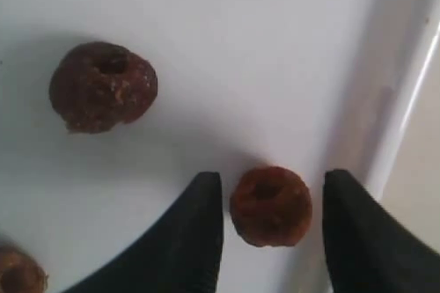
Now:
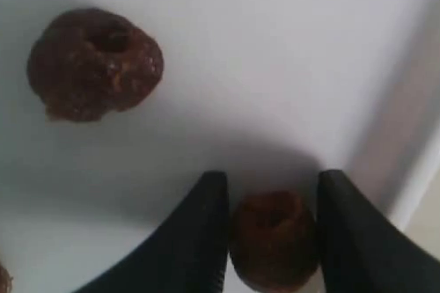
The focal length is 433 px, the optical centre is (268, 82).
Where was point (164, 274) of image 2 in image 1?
on the gripper
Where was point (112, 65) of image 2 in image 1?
[114, 83]
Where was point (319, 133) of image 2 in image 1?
[292, 127]
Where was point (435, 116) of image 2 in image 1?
[388, 104]
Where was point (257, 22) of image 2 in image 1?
[230, 40]
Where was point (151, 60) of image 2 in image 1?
[146, 77]
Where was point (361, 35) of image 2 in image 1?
[317, 42]
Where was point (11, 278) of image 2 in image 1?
[47, 276]
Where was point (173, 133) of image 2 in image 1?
[171, 137]
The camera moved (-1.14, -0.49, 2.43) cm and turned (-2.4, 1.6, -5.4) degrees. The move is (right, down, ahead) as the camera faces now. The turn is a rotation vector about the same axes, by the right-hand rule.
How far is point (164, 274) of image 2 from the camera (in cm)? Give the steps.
In image 1: it moves with the camera, so can't triangulate
Depth ~ 7.1 cm
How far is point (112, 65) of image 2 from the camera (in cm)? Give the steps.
In image 1: (114, 83)
Lens distortion: small
With the camera's turn undone = (114, 83) rotated by (2.4, -1.6, 5.4) degrees = (101, 50)
Disparity in y = 50 - 65 = -15 px
Pixels from centre = 50 - 82 = -32 px
Depth = (focal length * move down - pixels from centre * move ahead) / disparity = (433 * (-0.49) - (-32) * 2.43) / (-15) = (-212.17 - (-77.76)) / (-15) = -134.41 / (-15) = 9.0 cm
